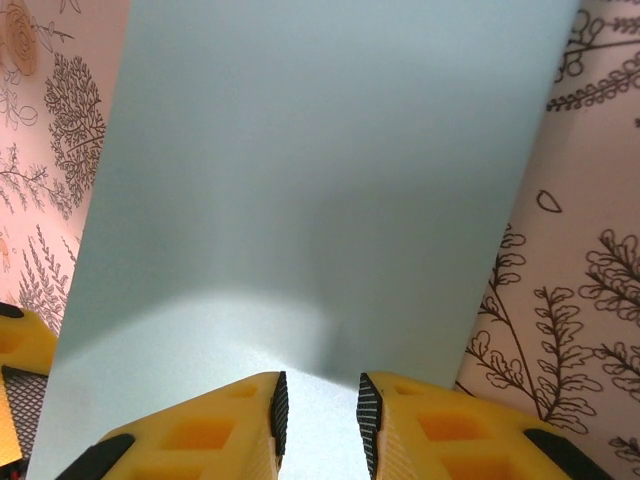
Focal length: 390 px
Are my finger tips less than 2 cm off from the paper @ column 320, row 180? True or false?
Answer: False
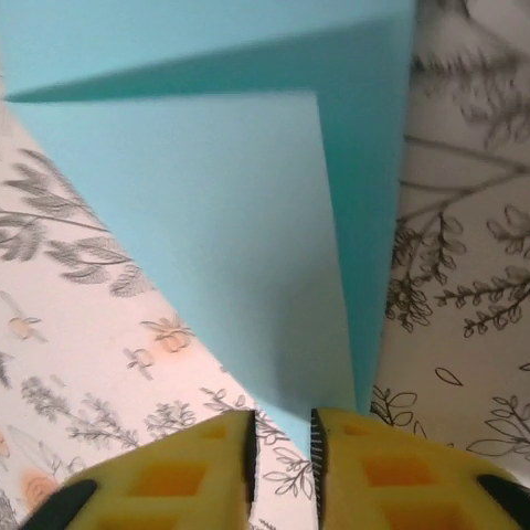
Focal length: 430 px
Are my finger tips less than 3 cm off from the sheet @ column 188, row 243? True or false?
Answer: False
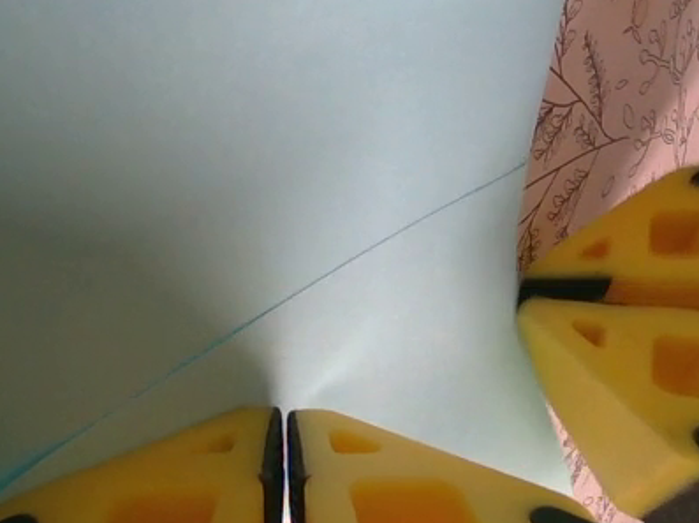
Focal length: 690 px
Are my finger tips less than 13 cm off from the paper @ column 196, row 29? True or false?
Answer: True
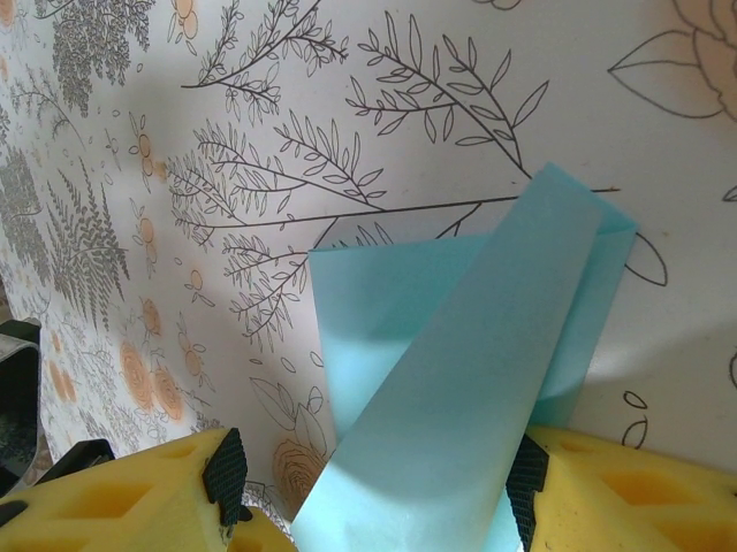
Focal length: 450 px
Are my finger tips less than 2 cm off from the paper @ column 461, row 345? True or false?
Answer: False
